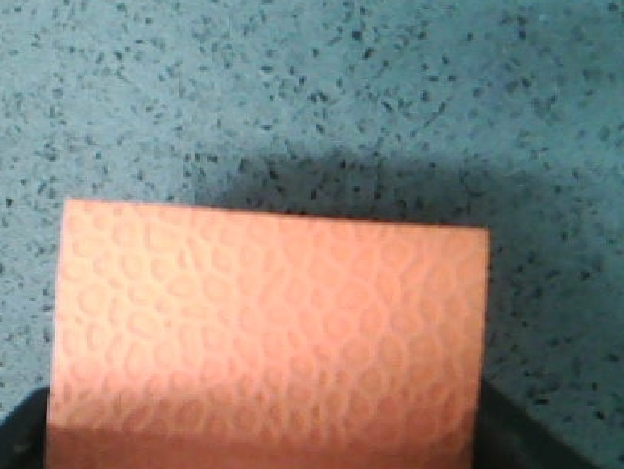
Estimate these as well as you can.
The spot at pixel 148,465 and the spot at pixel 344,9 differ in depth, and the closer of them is the spot at pixel 148,465.
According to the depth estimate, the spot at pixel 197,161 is 178 millimeters from the camera.
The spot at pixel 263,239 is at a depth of 94 millimeters.
